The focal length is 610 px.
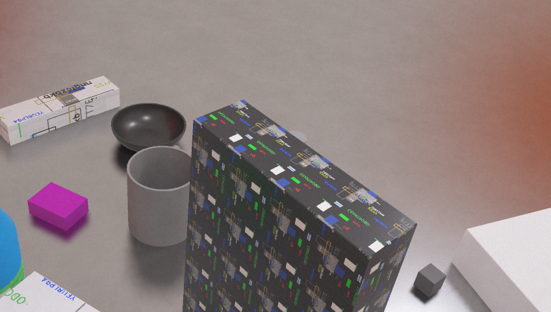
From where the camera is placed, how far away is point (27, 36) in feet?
3.77

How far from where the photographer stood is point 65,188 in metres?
0.85

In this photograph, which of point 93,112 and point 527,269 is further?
point 93,112

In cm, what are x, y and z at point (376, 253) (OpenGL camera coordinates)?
(7.1, -6.9, -43.3)

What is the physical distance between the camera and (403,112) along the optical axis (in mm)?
1112

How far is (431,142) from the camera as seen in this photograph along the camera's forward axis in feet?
3.45

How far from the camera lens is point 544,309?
0.70 m

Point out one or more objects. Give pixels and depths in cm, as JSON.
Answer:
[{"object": "mug", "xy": [158, 207], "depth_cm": 74.3}, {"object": "bowl", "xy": [148, 126], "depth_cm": 97.4}, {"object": "block", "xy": [429, 279], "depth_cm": 76.7}, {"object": "box", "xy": [57, 109], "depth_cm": 92.7}]

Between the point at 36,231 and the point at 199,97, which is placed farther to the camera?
the point at 199,97

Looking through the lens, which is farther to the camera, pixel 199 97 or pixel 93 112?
pixel 199 97

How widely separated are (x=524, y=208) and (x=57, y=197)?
2.239 ft

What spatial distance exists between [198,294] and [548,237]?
18.25 inches

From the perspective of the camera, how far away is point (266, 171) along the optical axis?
1.597 ft

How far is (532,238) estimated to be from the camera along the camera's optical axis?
0.80 m

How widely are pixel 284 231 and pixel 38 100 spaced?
59.7 cm

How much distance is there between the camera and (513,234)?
0.80 metres

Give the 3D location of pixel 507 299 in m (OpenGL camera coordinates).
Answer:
(0.281, -0.174, -0.744)

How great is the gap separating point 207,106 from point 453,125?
1.438 feet
